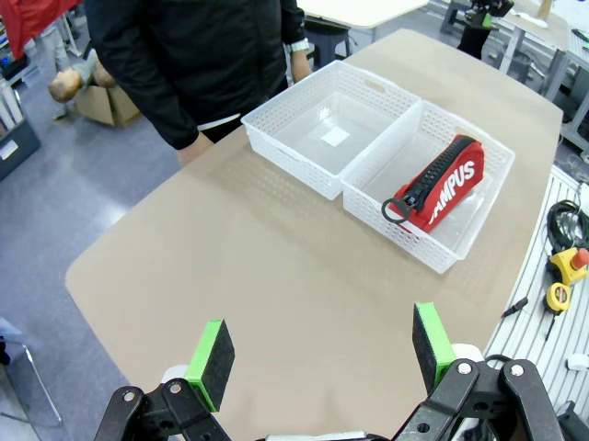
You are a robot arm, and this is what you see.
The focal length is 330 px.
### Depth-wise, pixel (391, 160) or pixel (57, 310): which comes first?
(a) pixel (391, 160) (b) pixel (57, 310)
(a) pixel (391, 160)

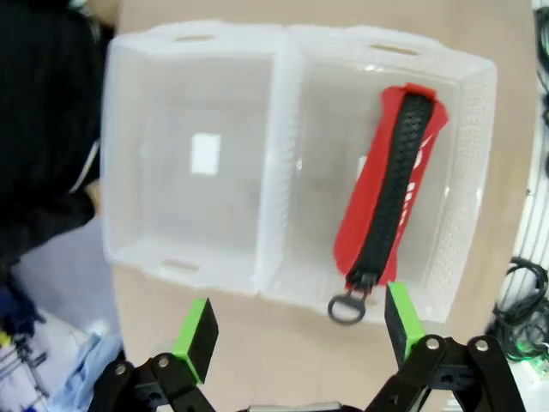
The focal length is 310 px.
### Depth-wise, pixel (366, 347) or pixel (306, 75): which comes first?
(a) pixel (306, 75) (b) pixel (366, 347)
(a) pixel (306, 75)

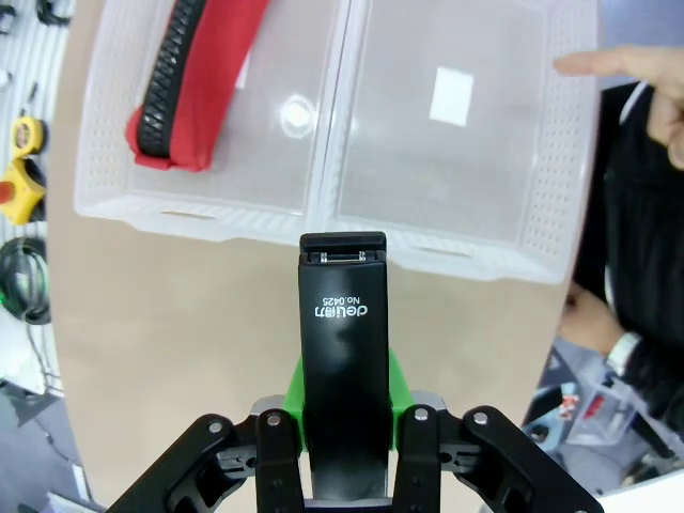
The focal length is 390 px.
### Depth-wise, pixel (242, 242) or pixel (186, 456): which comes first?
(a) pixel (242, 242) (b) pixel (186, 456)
(b) pixel (186, 456)

